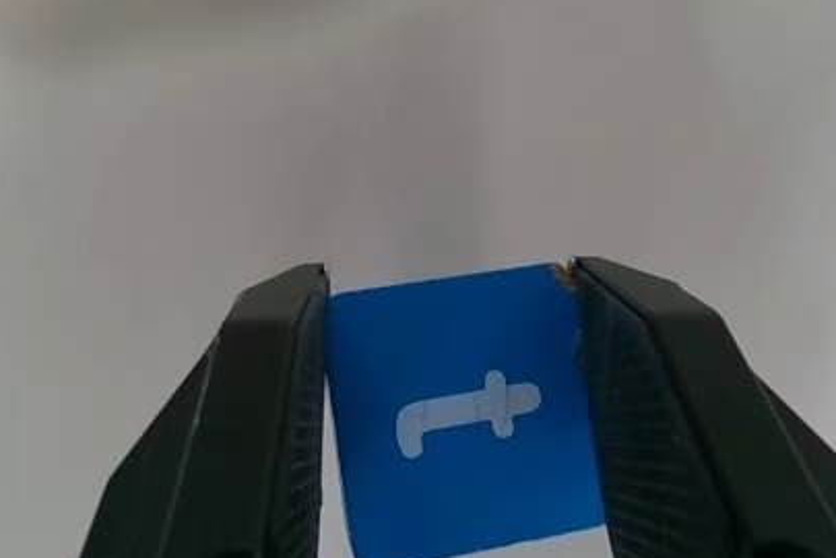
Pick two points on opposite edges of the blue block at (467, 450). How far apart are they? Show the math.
True size: about 3.2 cm
Edges: (443, 279), (481, 549)
Apparent size = sqrt((481 - 443)^2 + (549 - 279)^2) = 273 px
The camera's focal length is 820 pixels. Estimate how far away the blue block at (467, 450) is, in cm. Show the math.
Distance from the camera = focal length * true size / apparent size = 820 * 3.2 / 273 = 9.6 cm
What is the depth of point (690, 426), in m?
0.065
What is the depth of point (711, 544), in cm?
6.1
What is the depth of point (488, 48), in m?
0.137
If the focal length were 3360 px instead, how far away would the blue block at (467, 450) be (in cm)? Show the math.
Distance from the camera = focal length * true size / apparent size = 3360 * 3.2 / 273 = 39.4 cm
